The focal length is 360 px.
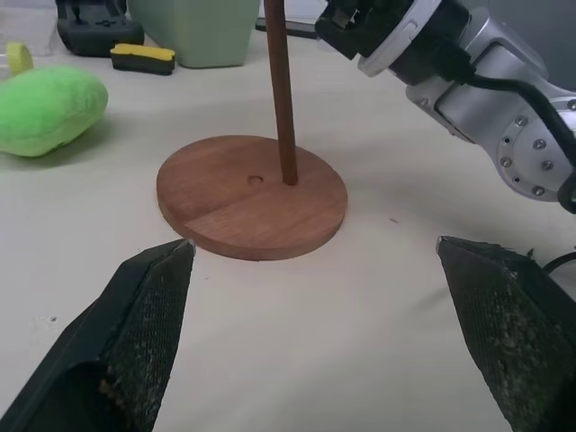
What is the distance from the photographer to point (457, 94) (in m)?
0.201

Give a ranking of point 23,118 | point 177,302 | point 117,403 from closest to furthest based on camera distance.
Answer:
point 117,403 → point 177,302 → point 23,118

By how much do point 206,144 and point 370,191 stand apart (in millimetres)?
142

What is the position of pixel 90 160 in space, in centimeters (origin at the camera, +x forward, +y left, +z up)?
(27.0, 15.0, 4.4)

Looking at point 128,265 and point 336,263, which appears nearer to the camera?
point 128,265

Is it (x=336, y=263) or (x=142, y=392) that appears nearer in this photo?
(x=142, y=392)

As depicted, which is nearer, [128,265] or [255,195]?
[128,265]

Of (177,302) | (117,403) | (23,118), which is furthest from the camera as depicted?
(23,118)

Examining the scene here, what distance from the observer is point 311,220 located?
240 millimetres

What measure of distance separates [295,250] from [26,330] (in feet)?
0.468

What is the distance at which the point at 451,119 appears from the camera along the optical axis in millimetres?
209

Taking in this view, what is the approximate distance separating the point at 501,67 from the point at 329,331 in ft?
0.546

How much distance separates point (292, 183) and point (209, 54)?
0.275 m

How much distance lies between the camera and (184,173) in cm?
25.9

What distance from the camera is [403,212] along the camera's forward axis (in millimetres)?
282

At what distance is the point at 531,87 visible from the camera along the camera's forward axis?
172 millimetres

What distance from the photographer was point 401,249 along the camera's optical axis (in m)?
0.249

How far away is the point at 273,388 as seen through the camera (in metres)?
0.162

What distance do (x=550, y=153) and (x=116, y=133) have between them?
1.029 ft

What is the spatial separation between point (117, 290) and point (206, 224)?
6.08 inches

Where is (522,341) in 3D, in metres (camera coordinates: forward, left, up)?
(0.067, -0.045, -0.023)

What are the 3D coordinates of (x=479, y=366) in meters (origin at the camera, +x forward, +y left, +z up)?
(0.081, -0.044, -0.034)

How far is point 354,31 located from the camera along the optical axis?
0.586ft
